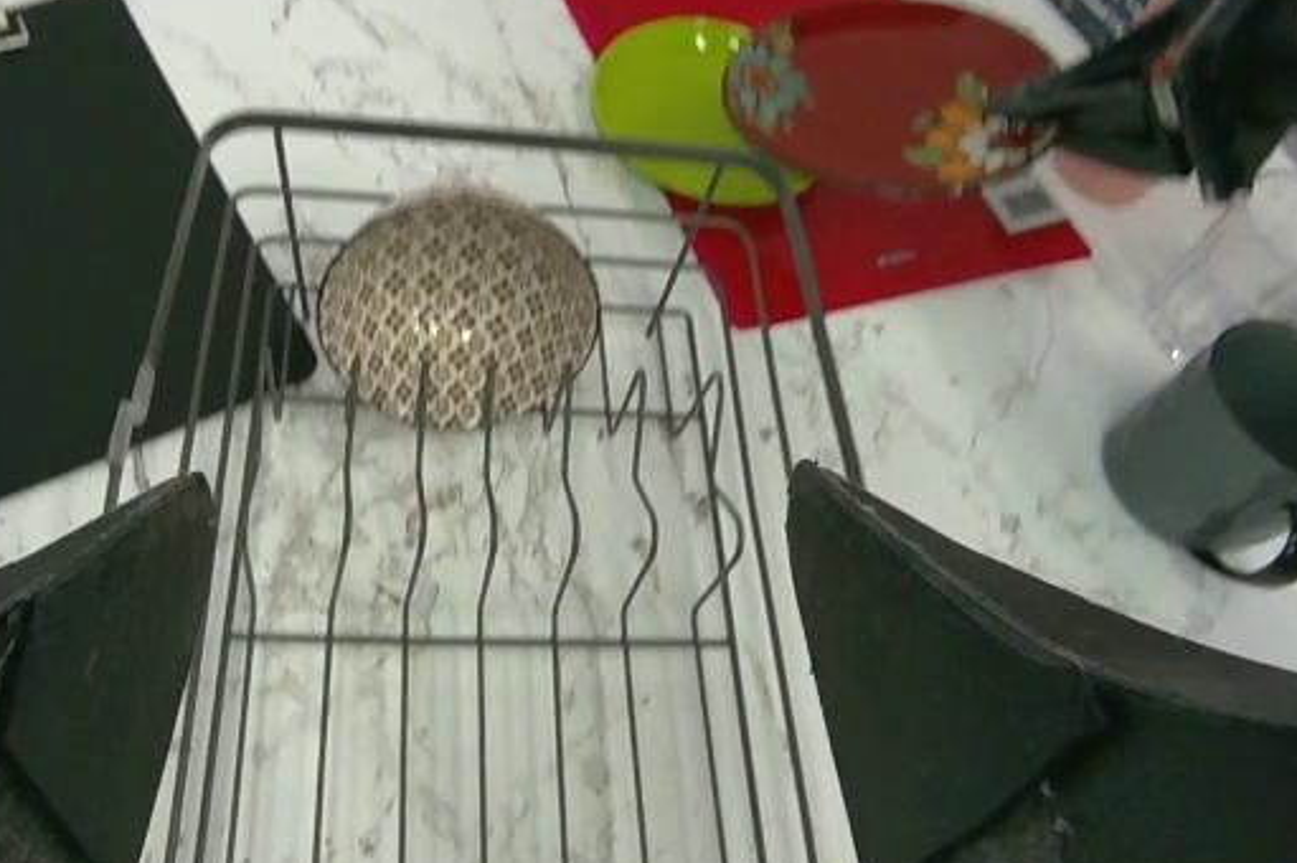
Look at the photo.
how far away is the grey mug located at (1209, 453) from the camera in this shot
I need it in mm. Leave out the unit. Answer: 446
Which of these is closer to the viewer: the dark red plate located at (864, 92) or the bowl located at (458, 283)? Answer: bowl
How far does the camera sit from the rack located at (491, 739)? I need it in mm. Leave out the unit. Answer: 403
Teleop here, how wide is the bowl located at (458, 283) so I can set the jaws? I need it in mm. Leave out the unit. Answer: 108
